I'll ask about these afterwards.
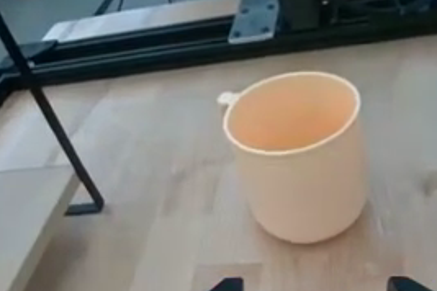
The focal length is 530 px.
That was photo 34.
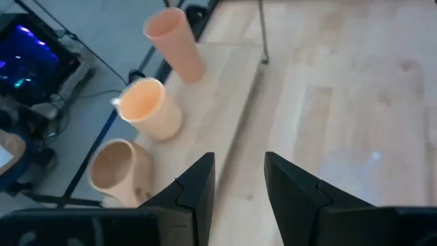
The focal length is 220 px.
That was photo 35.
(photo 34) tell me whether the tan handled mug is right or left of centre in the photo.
Right
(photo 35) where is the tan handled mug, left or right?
Left
